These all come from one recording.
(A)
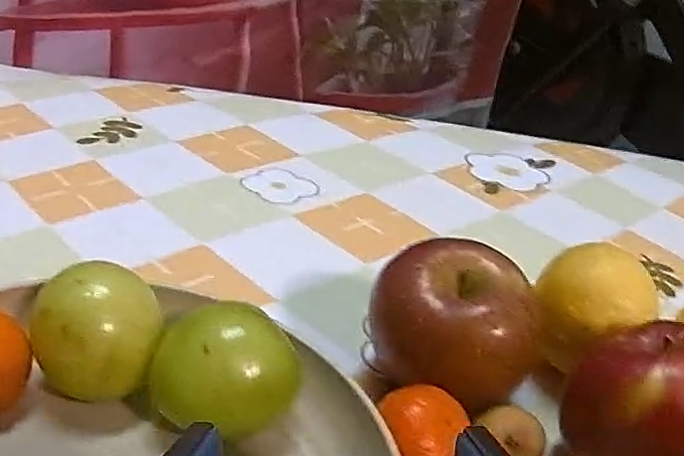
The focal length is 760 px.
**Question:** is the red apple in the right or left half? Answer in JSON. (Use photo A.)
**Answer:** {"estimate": "right"}

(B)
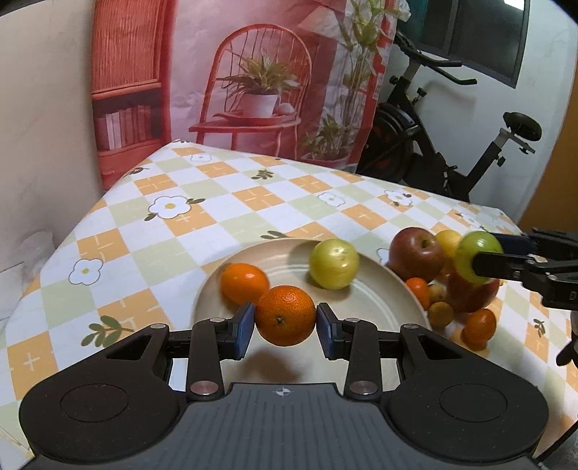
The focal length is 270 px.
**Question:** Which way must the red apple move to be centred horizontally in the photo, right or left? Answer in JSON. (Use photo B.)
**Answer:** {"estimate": "left"}

